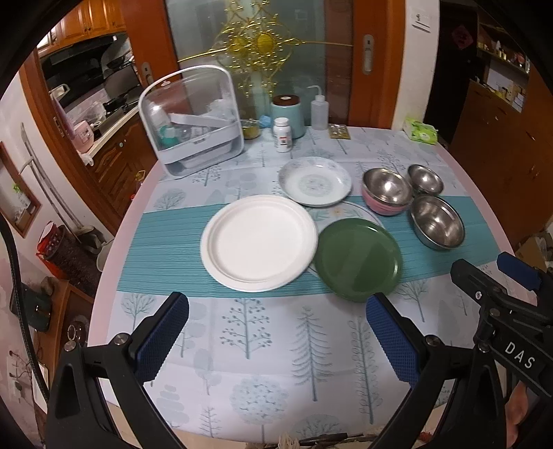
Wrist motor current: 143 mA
Going by depth from the camera, is pixel (392, 283) the nearer one relative to the white plate seen at (259, 242)? yes
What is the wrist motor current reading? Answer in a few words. It reads 143 mA.
From where this photo was taken, how far away is the large steel bowl seen at (437, 226)? [centimetres] 39.7
Tell which is farther away: the small steel bowl seen at (425, 180) or the green plate seen at (358, 259). small steel bowl
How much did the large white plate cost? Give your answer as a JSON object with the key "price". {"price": "can't tell from the photo"}
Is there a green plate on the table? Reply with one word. Yes
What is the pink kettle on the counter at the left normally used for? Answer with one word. Boiling
What's the distance from my viewpoint to the spot seen at (315, 185)? [centimetres] 49.7
